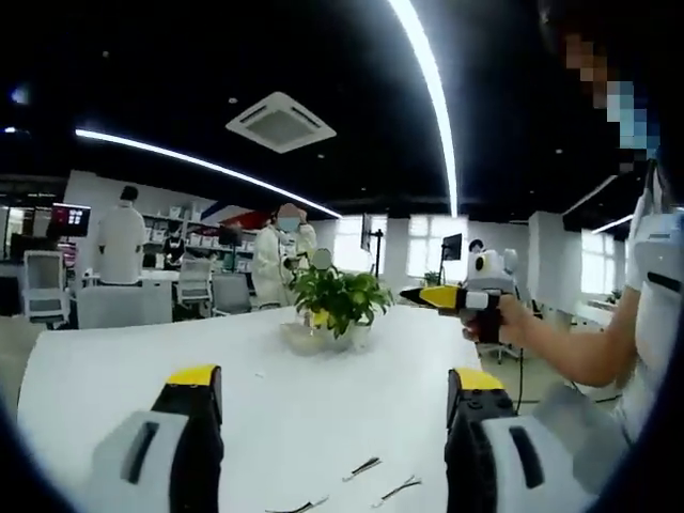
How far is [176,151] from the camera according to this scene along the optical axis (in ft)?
8.606

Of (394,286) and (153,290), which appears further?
(394,286)

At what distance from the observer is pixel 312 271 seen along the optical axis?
83.3 centimetres

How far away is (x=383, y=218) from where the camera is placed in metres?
5.880

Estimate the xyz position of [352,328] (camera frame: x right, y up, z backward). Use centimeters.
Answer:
(4.4, -22.5, -77.9)

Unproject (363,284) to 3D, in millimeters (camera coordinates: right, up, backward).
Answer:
(85, -69, -786)

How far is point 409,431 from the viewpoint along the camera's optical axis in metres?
0.347

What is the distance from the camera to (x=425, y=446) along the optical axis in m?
0.294

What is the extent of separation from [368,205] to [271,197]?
2.446 meters

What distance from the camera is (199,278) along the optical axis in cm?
250.6

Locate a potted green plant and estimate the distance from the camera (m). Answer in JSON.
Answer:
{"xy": [336, 299], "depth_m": 0.759}

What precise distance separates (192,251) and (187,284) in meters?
2.900

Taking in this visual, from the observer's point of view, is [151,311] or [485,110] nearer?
[485,110]

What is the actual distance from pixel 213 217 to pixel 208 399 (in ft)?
20.648

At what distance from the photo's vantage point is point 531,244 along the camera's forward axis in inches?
151.72

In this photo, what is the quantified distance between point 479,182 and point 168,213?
651.7 centimetres

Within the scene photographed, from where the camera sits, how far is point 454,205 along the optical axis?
4439 mm

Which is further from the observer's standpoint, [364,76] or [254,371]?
[364,76]

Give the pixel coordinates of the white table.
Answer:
(128,363)
